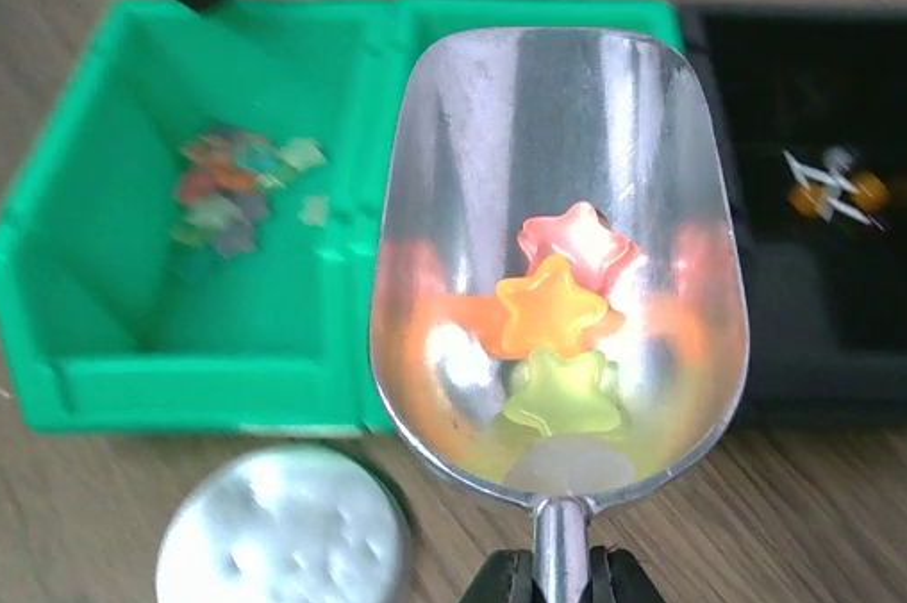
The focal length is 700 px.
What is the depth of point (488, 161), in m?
0.126
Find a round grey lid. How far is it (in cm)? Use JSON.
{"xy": [284, 553], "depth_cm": 24.3}
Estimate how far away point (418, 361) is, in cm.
10.7
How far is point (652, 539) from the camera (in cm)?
25.9
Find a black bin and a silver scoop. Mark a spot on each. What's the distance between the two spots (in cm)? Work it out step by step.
Black bin: at (906, 322), depth ≈ 30.8 cm
Silver scoop: at (525, 123), depth ≈ 12.8 cm
Offset across the image ≈ 16.6 cm
Depth offset = 30.8 - 12.8 = 18.0 cm
Straight-line distance = sqrt(offset across the image^2 + depth offset^2) = sqrt(16.6^2 + 18.0^2) = 24.5 cm
